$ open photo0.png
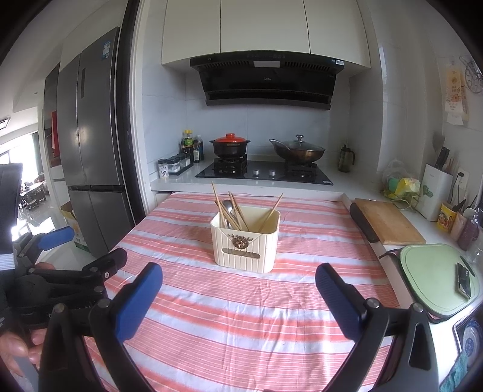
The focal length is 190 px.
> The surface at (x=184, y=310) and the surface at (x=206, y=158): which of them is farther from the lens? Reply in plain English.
The surface at (x=206, y=158) is more distant.
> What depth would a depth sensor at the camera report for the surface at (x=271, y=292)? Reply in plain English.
The surface at (x=271, y=292) sits about 0.40 m away.
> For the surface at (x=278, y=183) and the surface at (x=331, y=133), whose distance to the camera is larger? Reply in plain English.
Looks like the surface at (x=331, y=133).
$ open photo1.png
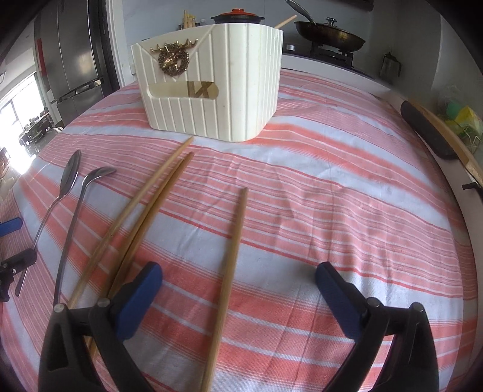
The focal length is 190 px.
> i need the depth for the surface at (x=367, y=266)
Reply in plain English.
That's 0.10 m.
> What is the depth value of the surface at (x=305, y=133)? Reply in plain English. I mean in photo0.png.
Roughly 1.22 m.
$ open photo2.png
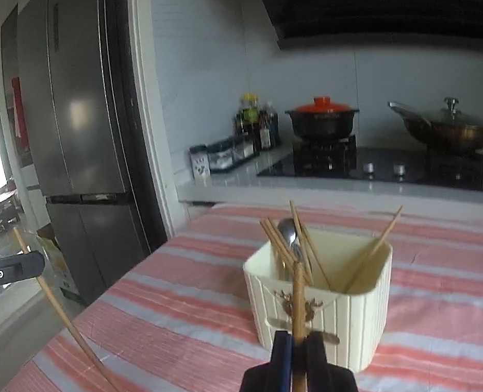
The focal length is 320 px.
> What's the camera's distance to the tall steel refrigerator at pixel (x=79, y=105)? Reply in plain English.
Roughly 1.06 m.
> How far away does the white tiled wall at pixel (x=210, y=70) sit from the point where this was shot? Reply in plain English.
I'd say 1.14 m.
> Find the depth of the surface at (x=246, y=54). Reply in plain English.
It's roughly 1.35 m from the lens.
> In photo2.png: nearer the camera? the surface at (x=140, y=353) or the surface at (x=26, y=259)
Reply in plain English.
Closer: the surface at (x=26, y=259)
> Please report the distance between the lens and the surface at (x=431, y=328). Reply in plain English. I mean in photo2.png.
Estimated at 0.35 m.
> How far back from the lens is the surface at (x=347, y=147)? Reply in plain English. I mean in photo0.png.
I'd estimate 1.08 m.
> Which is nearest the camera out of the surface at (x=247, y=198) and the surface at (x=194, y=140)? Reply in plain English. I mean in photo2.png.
the surface at (x=247, y=198)
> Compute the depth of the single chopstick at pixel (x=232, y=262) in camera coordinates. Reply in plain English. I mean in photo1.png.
The single chopstick at pixel (x=232, y=262) sits about 0.11 m away.
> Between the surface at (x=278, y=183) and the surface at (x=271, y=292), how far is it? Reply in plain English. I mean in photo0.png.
Best guess: 0.60 m.
